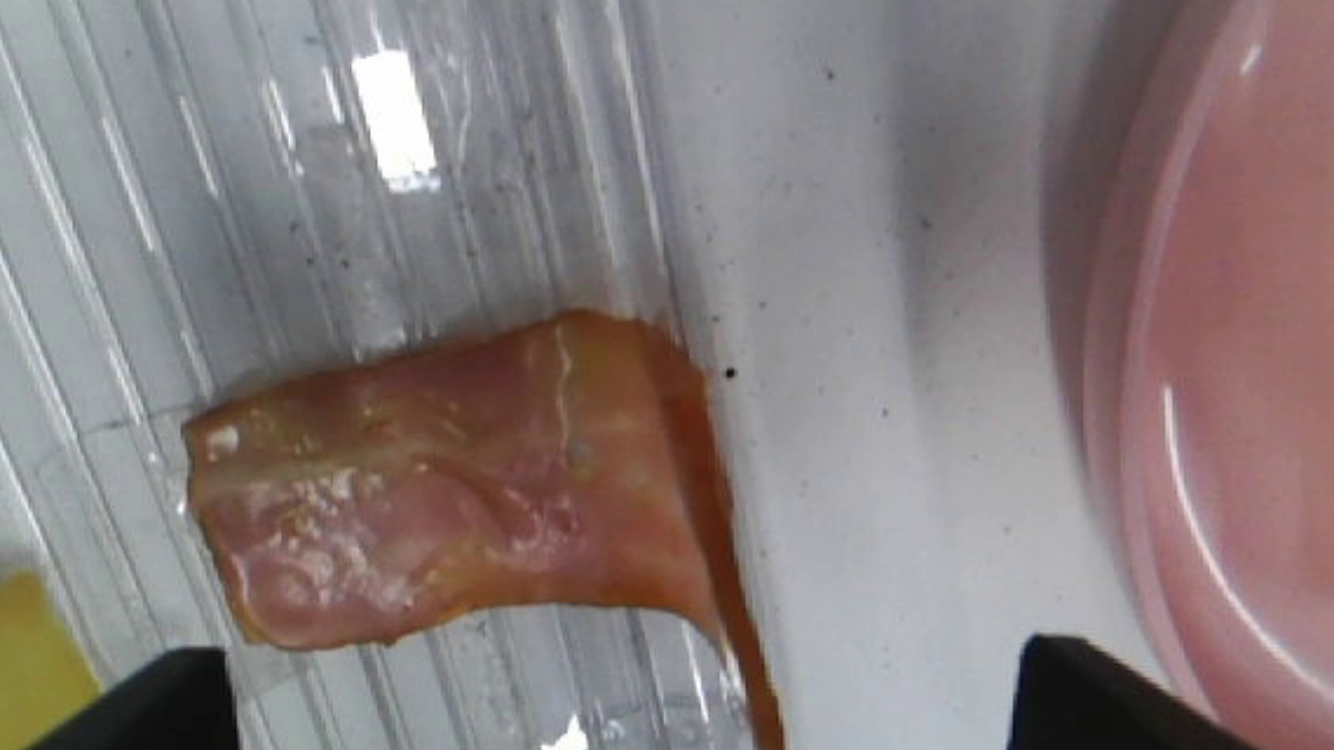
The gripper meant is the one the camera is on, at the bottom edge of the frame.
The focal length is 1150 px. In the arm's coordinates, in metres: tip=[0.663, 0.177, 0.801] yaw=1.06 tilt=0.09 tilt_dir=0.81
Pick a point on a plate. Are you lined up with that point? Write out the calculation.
Plate: at (1232, 319)
Where the gripper would land: (581, 484)
Gap right in the picture ≈ 0.101 m
Gap up in the picture ≈ 0.024 m
Picture right, in the arm's axes = (cos(yaw), sin(yaw)) = (cos(1.06), sin(1.06)) = (0.489, 0.872)
Picture up, in the arm's axes = (-sin(yaw), cos(yaw)) = (-0.872, 0.489)
Move = gap right × picture right + gap up × picture up = 0.101 × (0.489, 0.872) + 0.024 × (-0.872, 0.489) = (0.028, 0.100) m
New position = tip + move = (0.663, 0.177) + (0.028, 0.100) = (0.691, 0.277) m
Distance to move = √(0.028² + 0.100²) = 0.104 m
Lined up (within 0.02 m)? 0.104 ≥ 0.02, so no
